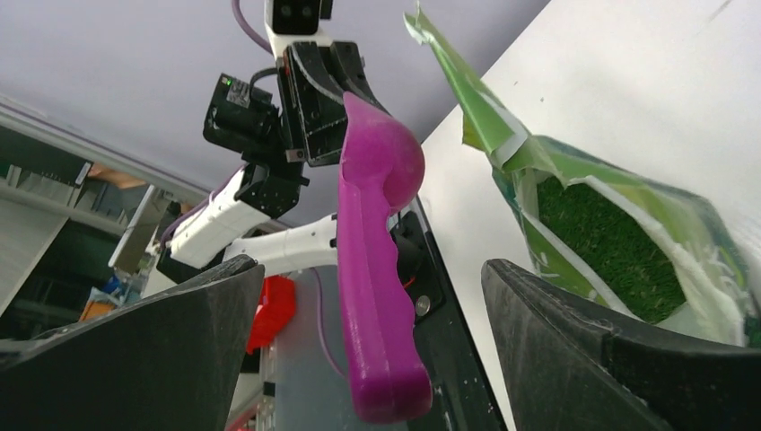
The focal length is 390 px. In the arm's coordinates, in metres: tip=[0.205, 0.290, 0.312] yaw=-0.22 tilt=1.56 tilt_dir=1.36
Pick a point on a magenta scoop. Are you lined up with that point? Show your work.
Magenta scoop: pixel (381, 166)
Where the gripper would land, going straight down: (371, 261)
Gap right in the picture ≈ -0.006 m (as if seen from straight overhead; perspective puts the point's pixel right of the landing spot)
Gap up in the picture ≈ 0.064 m
Picture right, in the arm's axes = (cos(yaw), sin(yaw)) = (cos(-0.22), sin(-0.22)) = (0.976, -0.218)
Picture up, in the arm's axes = (-sin(yaw), cos(yaw)) = (0.218, 0.976)
Move = gap right · picture right + gap up · picture up = -0.006 · (0.976, -0.218) + 0.064 · (0.218, 0.976) = (0.008, 0.064) m
Goal = tip + move = (0.205, 0.290) + (0.008, 0.064) = (0.213, 0.354) m
Distance to move = √(0.008² + 0.064²) = 0.064 m
Lined up (within 0.02 m)? 0.064 ≥ 0.02, so no
